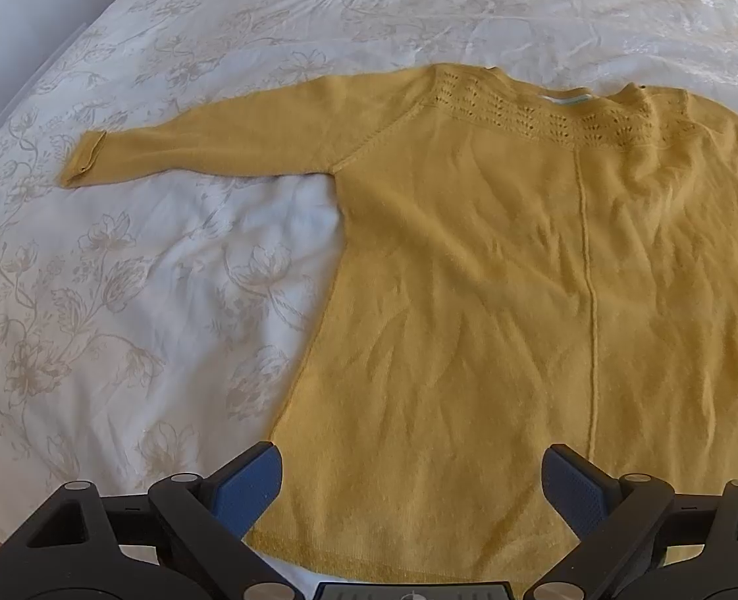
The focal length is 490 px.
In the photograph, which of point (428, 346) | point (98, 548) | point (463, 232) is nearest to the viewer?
point (98, 548)

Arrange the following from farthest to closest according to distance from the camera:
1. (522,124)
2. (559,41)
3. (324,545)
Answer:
(559,41)
(522,124)
(324,545)

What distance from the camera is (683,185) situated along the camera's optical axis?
36.5 cm

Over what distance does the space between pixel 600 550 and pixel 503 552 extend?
228mm

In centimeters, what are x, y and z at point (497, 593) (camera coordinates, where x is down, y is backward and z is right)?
(4.1, -5.8, 1.7)

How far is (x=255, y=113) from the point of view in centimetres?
50.1

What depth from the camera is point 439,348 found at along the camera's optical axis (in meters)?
0.34

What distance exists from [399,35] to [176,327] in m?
0.42

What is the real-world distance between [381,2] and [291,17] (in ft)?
0.42

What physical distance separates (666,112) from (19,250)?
0.73m

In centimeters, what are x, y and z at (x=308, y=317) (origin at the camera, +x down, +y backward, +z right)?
(1.3, -36.9, -4.6)

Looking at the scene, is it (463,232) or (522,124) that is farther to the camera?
(522,124)

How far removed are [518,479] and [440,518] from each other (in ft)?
0.18

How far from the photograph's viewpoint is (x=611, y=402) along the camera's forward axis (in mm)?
292

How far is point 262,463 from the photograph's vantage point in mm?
125

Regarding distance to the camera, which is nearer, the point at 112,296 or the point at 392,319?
the point at 392,319

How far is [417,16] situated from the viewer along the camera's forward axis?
0.56 meters

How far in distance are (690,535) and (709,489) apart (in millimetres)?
241

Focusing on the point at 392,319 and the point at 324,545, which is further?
the point at 392,319

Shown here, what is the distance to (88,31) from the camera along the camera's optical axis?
70.0 centimetres

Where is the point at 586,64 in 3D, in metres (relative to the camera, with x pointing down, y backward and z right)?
(-0.271, -0.466, 0.237)

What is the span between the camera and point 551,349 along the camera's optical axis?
31.8 cm

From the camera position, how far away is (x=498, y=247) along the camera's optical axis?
0.37 m
